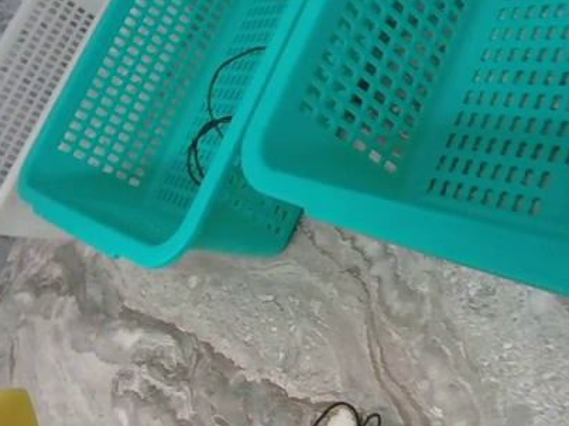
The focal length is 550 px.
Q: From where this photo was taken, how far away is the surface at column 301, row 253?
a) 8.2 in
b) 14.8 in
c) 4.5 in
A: b
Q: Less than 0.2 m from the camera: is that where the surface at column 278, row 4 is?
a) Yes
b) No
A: b
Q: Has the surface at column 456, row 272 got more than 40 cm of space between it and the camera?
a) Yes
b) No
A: b
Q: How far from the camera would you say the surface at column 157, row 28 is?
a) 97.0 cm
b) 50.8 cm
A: b
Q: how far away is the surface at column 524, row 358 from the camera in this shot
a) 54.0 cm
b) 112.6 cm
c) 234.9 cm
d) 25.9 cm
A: d
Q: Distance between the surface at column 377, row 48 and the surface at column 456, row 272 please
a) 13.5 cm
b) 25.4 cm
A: a
